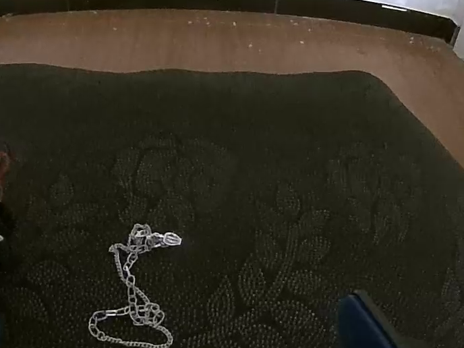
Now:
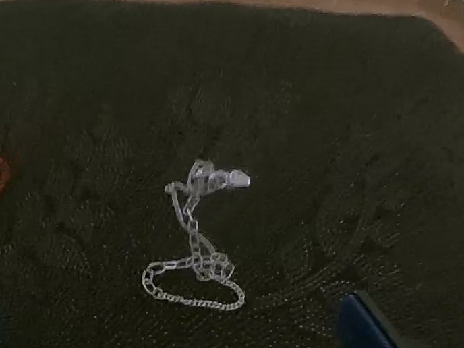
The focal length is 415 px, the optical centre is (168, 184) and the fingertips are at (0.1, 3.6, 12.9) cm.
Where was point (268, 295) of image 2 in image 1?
[193, 337]
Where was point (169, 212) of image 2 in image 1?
[112, 269]
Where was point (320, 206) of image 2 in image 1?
[244, 261]
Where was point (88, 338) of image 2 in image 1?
out of view
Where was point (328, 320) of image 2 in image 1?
out of view
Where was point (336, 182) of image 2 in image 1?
[260, 240]
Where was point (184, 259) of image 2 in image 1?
[123, 308]
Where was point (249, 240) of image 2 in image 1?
[179, 292]
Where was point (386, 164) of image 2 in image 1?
[310, 222]
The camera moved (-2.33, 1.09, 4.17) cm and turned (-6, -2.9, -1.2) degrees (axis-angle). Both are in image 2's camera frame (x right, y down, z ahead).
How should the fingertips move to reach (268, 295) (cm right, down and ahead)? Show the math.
Match in image 1: (193, 337)
Lens distortion: small
Without the rotation = (193, 337) rotated by (6, 2.9, 1.2) degrees = (210, 290)
Disparity in x = 210 - 268 = -58 px
Pixels from centre = 210 - 168 = 42 px
Depth = (focal length · move right - pixels from centre · move ahead) / disparity = (415 · (-2.33) - 42 · 4.17) / (-58) = (-966.95 - 175.14) / (-58) = -1142.09 / (-58) = 19.7 cm
Right of the camera ≈ 4.9 cm
Down from the camera ≈ 5.5 cm
From the fingertips = (right, down, depth) - fingertips = (4.9, 5.5, 19.7) - (0.1, 3.6, 12.9) = (4.8, 1.9, 6.8) cm
Would closing now pinch that exact spot? no
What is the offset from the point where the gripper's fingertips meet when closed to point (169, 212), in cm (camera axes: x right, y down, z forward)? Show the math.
Match in image 1: (112, 269)
Lens distortion: small
Without the rotation = (112, 269) rotated by (6, 2.9, 1.2) degrees = (133, 223)
Disparity in x = 133 - 169 = -36 px
Pixels from centre = 133 - 168 = -35 px
Depth = (focal length · move right - pixels from centre · move ahead) / disparity = (415 · (-2.33) - (-35) · 4.17) / (-36) = (-966.95 - (-145.95)) / (-36) = -821 / (-36) = 22.8 cm
Right of the camera = (x - centre x) · depth / focal length = (169 - 168) · 22.8 / 415 = 0.1 cm
Down from the camera = (y - centre y) · depth / focal length = (212 - 184) · 22.8 / 415 = 1.5 cm
From the fingertips = (right, down, depth) - fingertips = (0.1, 1.5, 22.8) - (0.1, 3.6, 12.9) = (0.0, -2.1, 9.9) cm
Would closing now pinch that exact spot? no
